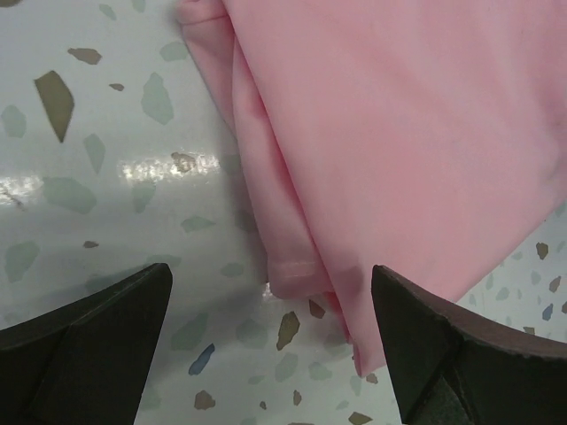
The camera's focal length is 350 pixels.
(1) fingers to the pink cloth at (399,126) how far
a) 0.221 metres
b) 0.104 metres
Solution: b
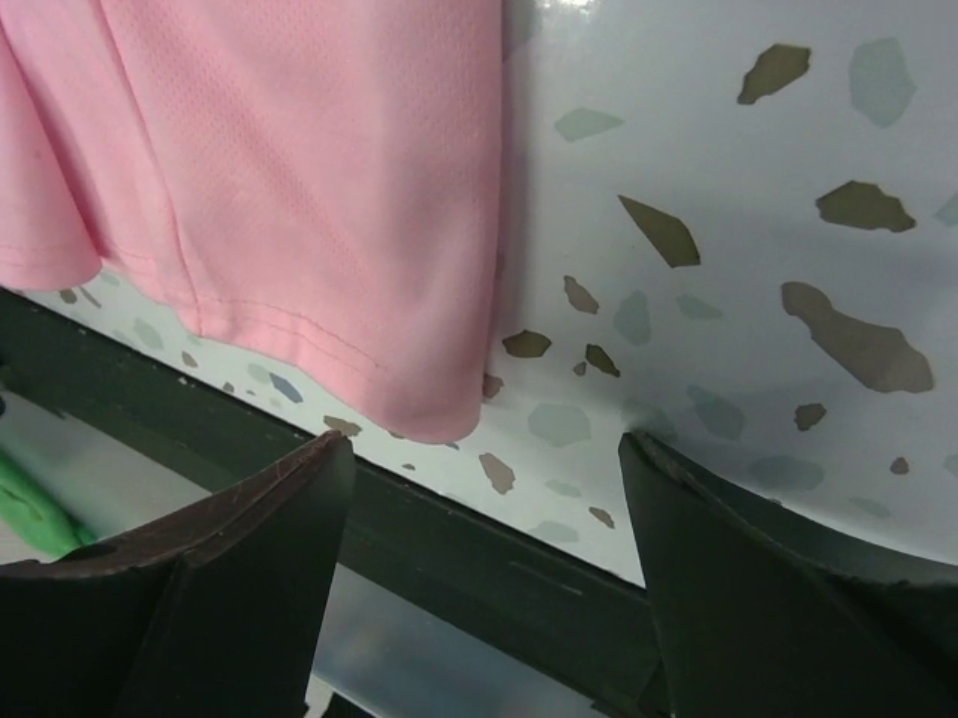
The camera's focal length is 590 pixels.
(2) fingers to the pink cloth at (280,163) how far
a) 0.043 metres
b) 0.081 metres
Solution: b
